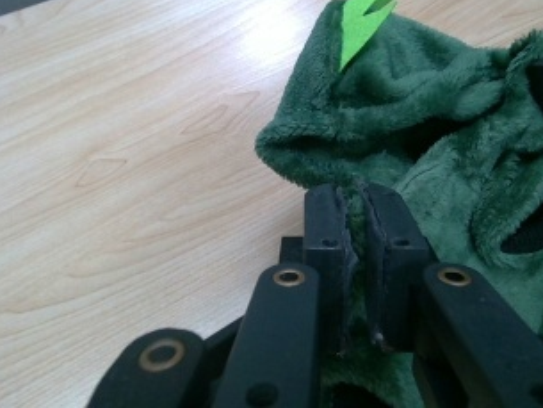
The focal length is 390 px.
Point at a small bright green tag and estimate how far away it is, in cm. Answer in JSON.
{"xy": [369, 8], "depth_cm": 13.4}
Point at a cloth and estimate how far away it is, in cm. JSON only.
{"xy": [531, 187], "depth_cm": 13.4}
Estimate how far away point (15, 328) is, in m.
0.19
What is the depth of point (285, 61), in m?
0.29
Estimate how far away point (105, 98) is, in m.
0.26
